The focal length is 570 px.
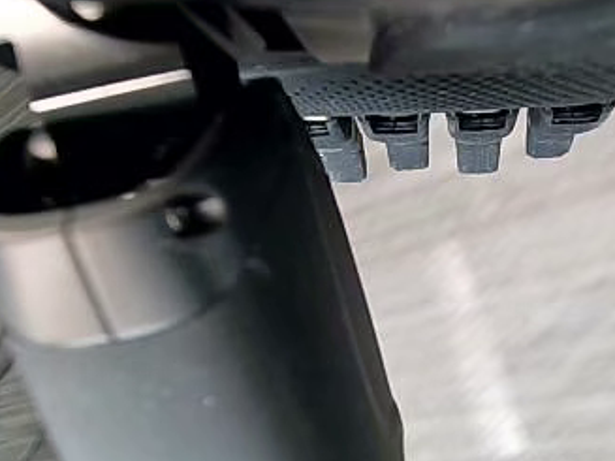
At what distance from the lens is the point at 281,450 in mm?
64

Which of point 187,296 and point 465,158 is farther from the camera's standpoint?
point 465,158

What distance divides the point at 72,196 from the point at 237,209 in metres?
0.02

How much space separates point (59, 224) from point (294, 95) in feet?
0.13

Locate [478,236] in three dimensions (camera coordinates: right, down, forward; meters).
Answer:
(0.215, 0.006, 0.708)

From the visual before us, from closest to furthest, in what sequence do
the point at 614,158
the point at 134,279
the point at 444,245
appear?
the point at 134,279 < the point at 614,158 < the point at 444,245

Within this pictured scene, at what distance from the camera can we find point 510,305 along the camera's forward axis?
0.69m

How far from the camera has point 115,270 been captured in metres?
0.06

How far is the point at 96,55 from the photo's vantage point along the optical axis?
60 millimetres

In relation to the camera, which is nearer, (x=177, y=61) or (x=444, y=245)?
(x=177, y=61)

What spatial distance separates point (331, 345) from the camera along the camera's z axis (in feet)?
0.22

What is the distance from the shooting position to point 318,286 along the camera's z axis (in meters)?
0.07

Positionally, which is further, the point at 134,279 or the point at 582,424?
the point at 582,424

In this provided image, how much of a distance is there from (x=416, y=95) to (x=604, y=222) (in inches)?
24.46

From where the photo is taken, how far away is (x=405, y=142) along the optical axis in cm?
12.4

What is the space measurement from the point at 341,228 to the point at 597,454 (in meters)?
0.73

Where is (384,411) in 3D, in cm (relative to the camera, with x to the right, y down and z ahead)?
(1.1, 2.6, 7.9)

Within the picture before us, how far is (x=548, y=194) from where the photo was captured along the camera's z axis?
648 millimetres

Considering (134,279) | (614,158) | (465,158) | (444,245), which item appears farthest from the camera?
(444,245)

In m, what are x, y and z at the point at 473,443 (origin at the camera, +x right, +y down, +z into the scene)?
(0.225, 0.295, 0.752)

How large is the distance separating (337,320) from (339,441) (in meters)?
0.01

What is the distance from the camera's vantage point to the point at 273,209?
0.200 feet
